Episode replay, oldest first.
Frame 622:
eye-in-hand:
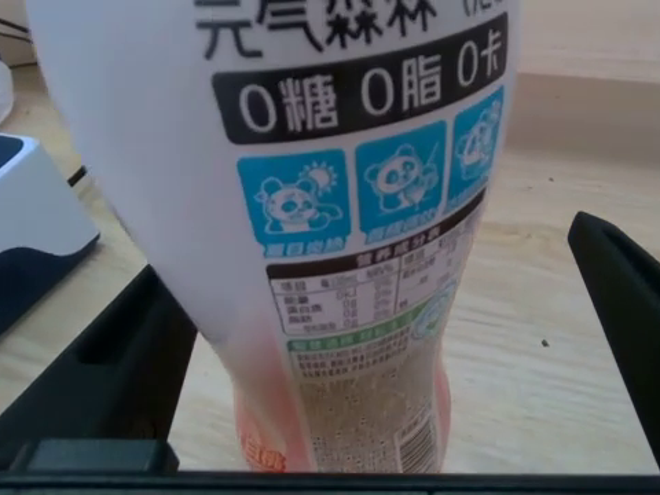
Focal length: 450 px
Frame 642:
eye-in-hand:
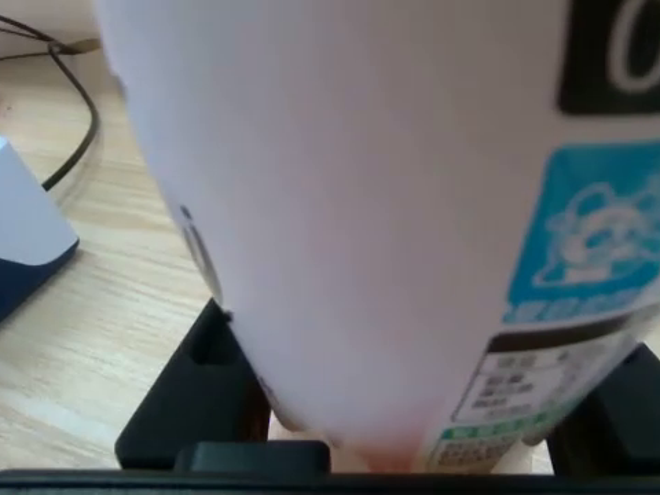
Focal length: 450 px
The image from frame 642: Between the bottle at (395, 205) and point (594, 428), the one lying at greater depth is point (594, 428).
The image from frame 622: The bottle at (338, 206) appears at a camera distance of 0.05 m.
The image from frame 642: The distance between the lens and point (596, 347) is 0.05 m.
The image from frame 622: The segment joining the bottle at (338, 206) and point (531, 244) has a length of 0.22 m.
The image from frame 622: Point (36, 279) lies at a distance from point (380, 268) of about 0.24 m.
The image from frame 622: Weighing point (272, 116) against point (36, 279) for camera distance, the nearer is point (272, 116).
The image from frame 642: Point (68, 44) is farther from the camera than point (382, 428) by 0.45 m.
